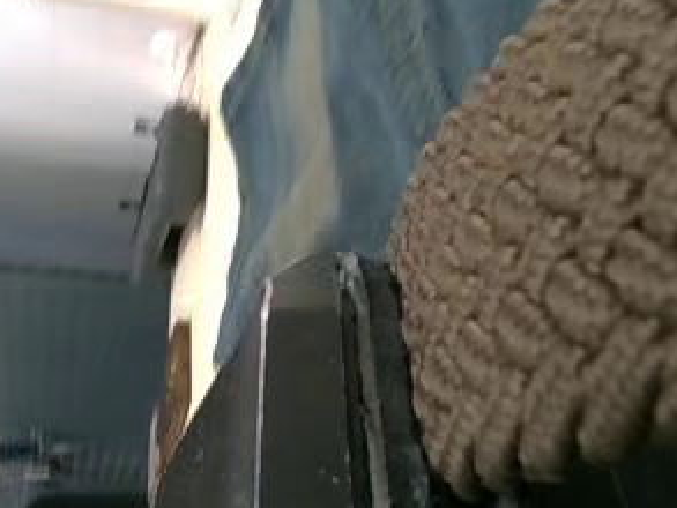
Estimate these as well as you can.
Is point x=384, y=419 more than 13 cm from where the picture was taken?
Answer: No
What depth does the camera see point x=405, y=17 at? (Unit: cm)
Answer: Approximately 21.4 cm
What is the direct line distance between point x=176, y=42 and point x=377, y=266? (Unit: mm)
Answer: Approximately 783 mm
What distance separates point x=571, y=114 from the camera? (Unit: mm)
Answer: Approximately 61 mm
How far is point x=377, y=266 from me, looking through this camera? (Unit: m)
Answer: Approximately 0.080 m
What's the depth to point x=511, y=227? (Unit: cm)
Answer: Approximately 6.3 cm
